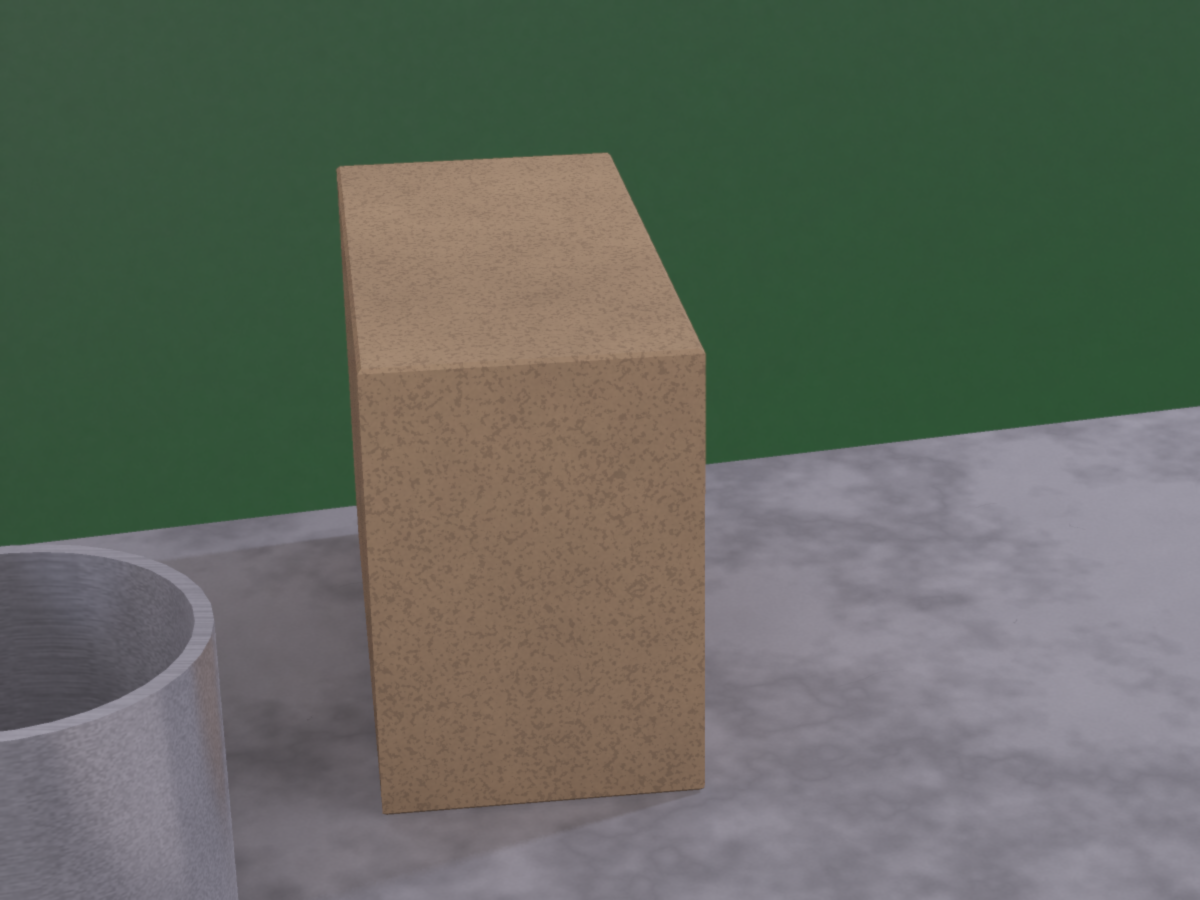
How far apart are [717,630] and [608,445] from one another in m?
0.11

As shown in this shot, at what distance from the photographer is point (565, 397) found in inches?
17.45

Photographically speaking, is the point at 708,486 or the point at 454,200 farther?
the point at 708,486

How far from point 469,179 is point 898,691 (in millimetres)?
149

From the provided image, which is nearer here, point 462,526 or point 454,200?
point 462,526

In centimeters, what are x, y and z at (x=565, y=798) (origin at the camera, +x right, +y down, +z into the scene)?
(-0.7, 6.8, 47.6)

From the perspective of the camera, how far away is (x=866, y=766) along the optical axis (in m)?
0.49

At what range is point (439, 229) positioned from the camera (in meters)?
0.51

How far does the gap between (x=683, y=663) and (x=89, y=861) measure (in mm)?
141

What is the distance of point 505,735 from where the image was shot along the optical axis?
46.9 centimetres

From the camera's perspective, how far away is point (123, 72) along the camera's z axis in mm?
3720

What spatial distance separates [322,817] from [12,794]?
0.12 m

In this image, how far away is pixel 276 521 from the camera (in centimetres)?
60.1

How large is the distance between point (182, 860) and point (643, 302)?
0.15 metres

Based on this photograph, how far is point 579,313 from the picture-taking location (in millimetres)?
462

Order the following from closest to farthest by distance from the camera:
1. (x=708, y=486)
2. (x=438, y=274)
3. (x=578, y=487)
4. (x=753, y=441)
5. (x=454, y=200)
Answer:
(x=578, y=487), (x=438, y=274), (x=454, y=200), (x=708, y=486), (x=753, y=441)

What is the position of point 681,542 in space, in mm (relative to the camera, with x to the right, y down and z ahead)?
(15, 17, 458)

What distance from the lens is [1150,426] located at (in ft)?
2.13

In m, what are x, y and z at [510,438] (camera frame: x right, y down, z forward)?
(-0.016, -0.002, 0.445)

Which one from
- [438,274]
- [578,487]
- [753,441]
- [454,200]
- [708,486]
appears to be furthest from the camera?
[753,441]

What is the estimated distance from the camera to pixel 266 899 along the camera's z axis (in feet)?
1.47

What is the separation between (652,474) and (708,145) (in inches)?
113.24
